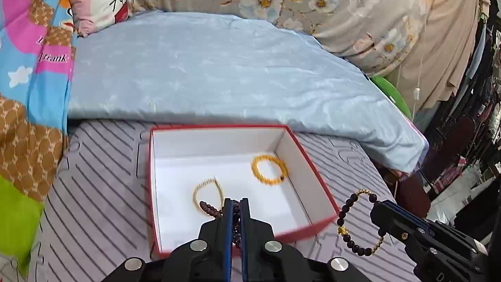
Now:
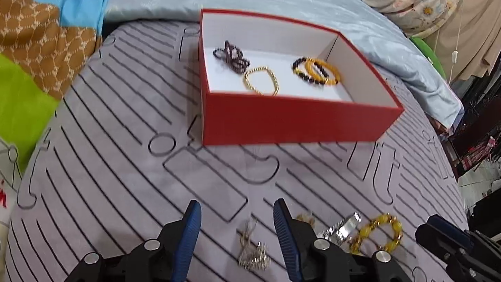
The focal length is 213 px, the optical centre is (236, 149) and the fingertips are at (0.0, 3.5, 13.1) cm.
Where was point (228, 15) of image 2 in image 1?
[176, 131]
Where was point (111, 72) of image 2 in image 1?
[80, 189]
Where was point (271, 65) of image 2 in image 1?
[218, 173]
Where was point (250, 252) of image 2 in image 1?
out of view
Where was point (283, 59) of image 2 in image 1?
[231, 161]
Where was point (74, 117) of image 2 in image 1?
[58, 236]
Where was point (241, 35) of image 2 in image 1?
[190, 145]
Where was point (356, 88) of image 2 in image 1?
[300, 185]
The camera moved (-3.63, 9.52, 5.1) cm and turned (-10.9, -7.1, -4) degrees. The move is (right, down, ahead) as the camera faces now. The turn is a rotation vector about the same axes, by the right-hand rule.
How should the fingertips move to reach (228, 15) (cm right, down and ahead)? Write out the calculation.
In image 1: (176, 131)
Lens distortion: too large to triangulate
Depth by eye ≈ 25.3 cm
Right of the camera ≈ -1.1 cm
Down from the camera ≈ -18.4 cm
From the fingertips = (right, down, depth) − fingertips = (-1.1, -18.4, 25.3) − (0.0, 3.5, 13.1) = (-1.1, -21.9, 12.2) cm
Between the fingers? no
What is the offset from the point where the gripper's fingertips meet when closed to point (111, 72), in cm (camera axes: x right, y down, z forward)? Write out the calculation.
In image 1: (80, 189)
Lens distortion: too large to triangulate
Depth by eye ≈ 23.2 cm
Right of the camera ≈ -16.4 cm
Down from the camera ≈ -10.1 cm
From the fingertips = (right, down, depth) − fingertips = (-16.4, -10.1, 23.2) − (0.0, 3.5, 13.1) = (-16.4, -13.6, 10.1) cm
Between the fingers? no
